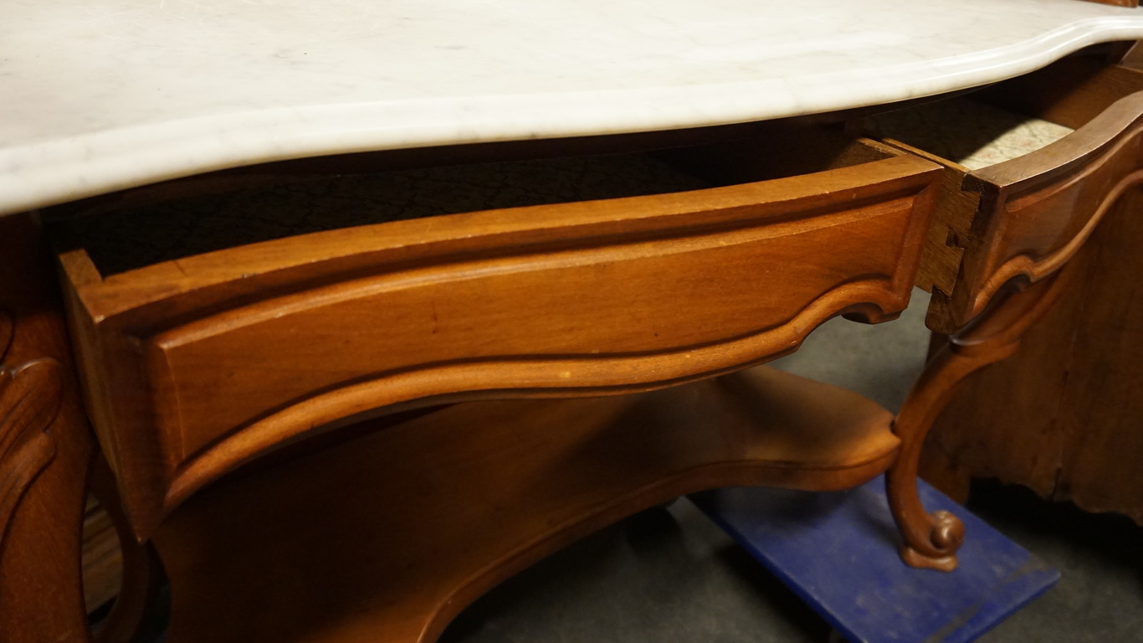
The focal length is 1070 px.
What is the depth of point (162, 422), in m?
0.591
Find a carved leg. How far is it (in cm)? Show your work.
Pixel: (930, 404)
Edge pixels: (904, 559), (1058, 273)
Size in the image = √((1058 - 904)² + (559 - 273)²) = 325 px
True size ≈ 35.5 cm
Depth = focal length · true size / size in the image = 1070 · 35.5 / 325 = 116.9 cm
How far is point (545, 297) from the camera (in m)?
0.678
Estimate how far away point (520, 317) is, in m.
0.675
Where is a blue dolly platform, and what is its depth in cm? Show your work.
Pixel: (877, 574)
Edge pixels: (692, 496), (1013, 612)
Size in the image = √((1013 - 692)² + (612 - 496)²) = 341 px
True size ≈ 40.6 cm
Depth = focal length · true size / size in the image = 1070 · 40.6 / 341 = 127.4 cm
